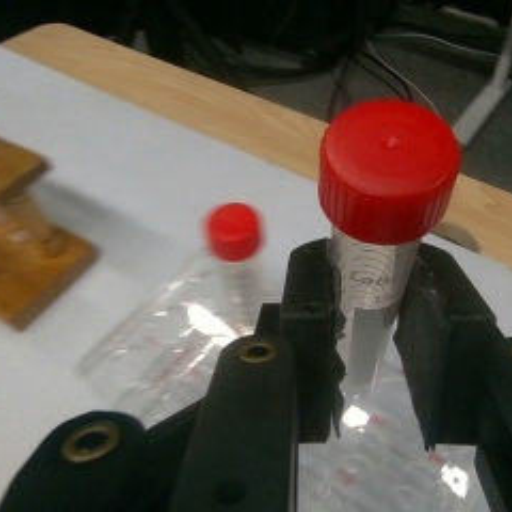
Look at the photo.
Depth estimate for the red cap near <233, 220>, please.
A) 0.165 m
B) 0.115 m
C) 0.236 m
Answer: A)
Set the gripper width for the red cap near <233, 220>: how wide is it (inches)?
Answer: 0.7 in.
